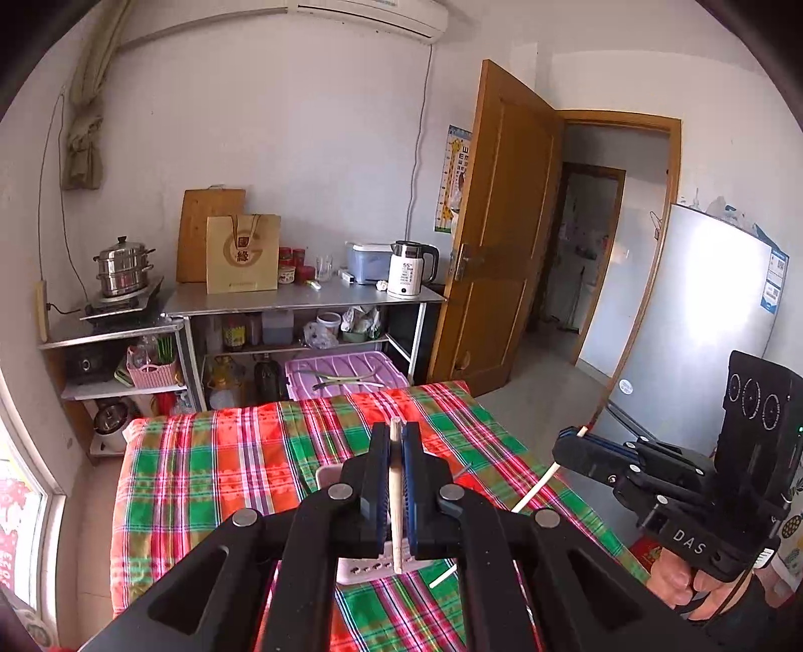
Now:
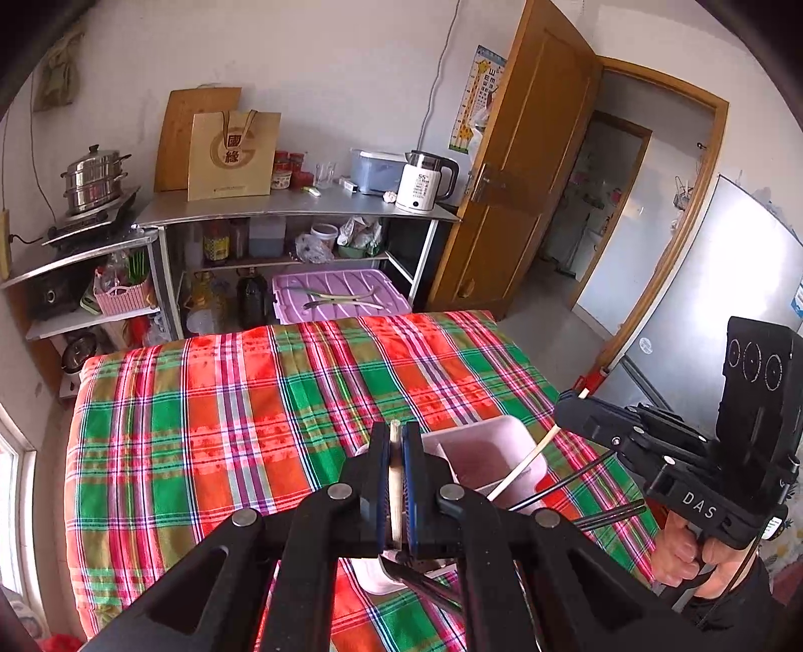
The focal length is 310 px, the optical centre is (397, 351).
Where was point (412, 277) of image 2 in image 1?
[409, 356]
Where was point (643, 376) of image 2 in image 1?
[629, 417]
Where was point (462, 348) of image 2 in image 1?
[431, 413]
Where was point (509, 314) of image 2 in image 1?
[512, 378]
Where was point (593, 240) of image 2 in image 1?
[589, 292]
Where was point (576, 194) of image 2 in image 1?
[567, 250]
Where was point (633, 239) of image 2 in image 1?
[624, 284]
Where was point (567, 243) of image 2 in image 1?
[565, 300]
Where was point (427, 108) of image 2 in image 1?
[410, 195]
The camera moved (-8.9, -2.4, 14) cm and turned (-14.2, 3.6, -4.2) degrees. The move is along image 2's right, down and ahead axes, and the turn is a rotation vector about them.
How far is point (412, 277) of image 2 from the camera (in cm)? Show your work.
Match in image 1: (409, 356)
Lens distortion: small
Corrected for the turn = (409, 356) rotated by (14.2, -3.6, 4.2) degrees = (392, 278)
Shift in x = 392 − 412 = -20 px
Pixels from centre = 392 − 397 = -5 px
Depth = (focal length × move right − pixels from centre × move ahead) / shift = (310 × (-8.9) − (-5) × 14) / (-20) = (-2759 − (-70)) / (-20) = -2689 / (-20) = 134.4 cm
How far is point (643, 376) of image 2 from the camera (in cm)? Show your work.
Match in image 1: (629, 417)
Lens distortion: too large to triangulate
Depth ≈ 82.4 cm
